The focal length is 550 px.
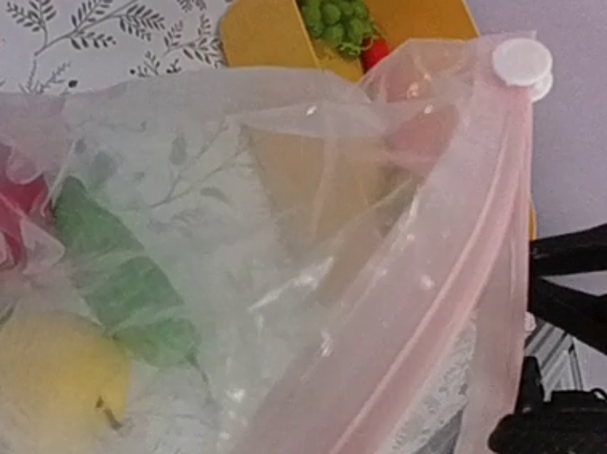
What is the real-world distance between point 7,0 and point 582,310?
0.395m

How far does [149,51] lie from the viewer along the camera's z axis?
39.5cm

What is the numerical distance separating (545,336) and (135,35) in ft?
1.997

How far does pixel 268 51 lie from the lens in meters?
0.385

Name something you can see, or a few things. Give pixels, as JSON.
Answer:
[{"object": "long green toy cucumber", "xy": [124, 278]}, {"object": "pinkish zipper strip", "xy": [388, 366]}]

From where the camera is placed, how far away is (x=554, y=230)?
26.91 inches

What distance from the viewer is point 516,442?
123mm

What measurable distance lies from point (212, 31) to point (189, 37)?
0.023 meters

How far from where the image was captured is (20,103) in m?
0.324

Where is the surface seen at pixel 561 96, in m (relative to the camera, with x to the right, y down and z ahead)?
(0.312, -0.159, 0.601)

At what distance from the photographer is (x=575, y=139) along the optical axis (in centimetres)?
61.1

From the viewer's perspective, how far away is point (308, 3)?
1.531 feet

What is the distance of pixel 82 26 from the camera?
36.4 cm

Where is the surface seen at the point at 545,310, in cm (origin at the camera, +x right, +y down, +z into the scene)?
(8.4, 2.7, 17.5)

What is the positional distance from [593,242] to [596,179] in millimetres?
535
